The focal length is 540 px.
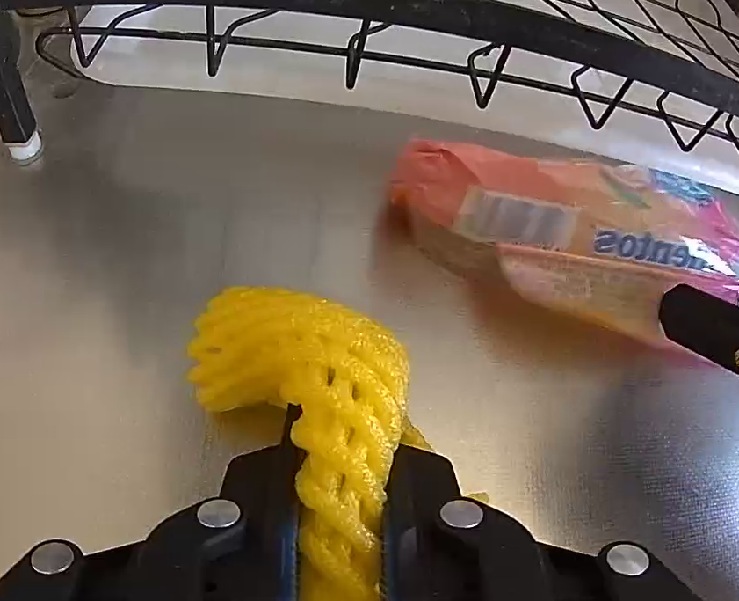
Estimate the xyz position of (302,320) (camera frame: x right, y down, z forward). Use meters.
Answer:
(-0.014, 0.004, 0.111)

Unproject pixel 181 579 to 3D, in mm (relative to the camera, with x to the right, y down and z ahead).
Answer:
(-25, 38, 63)

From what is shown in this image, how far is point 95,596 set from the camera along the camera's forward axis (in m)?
0.064

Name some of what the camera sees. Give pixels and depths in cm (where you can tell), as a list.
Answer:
- steel worktop (130, 253): 15.0 cm
- yellow foam fruit net (315, 385)

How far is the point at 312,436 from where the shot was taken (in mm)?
93

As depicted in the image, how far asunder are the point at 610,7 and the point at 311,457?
24.2 centimetres

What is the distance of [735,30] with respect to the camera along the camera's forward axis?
254mm

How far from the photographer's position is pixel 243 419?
0.134 meters

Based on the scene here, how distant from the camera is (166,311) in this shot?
0.144 meters

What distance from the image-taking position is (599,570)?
0.067 meters

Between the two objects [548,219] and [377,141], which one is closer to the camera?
[548,219]

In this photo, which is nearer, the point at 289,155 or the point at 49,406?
the point at 49,406

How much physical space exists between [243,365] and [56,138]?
0.404 ft

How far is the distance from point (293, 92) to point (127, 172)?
6.2cm

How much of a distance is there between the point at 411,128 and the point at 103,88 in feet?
0.398

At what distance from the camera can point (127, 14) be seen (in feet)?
0.434

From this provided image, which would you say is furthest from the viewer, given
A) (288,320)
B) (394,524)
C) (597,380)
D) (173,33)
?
(597,380)

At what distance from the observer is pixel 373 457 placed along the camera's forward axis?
0.094 meters
